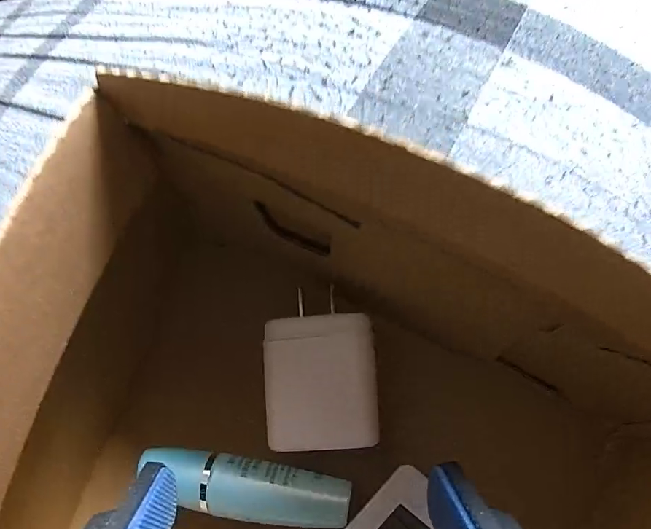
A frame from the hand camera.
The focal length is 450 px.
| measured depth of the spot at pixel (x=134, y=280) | 16.2 cm |
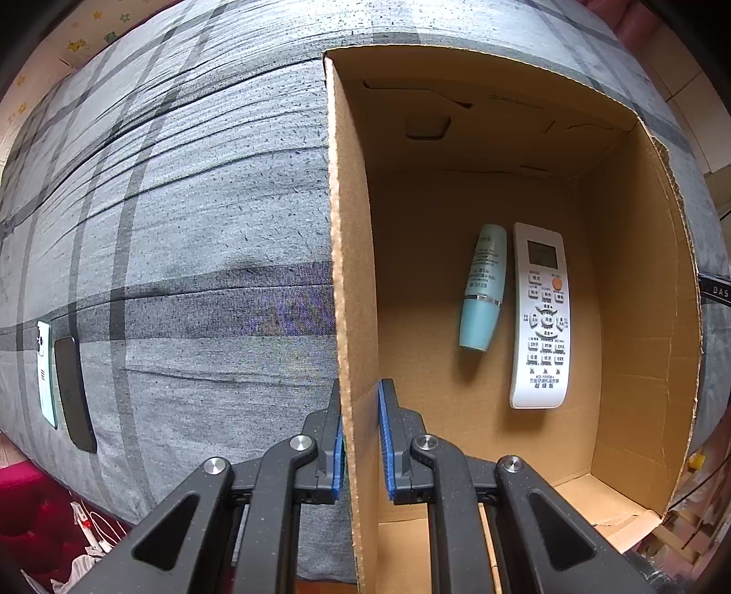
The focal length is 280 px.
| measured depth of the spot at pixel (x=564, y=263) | 17.3 cm |
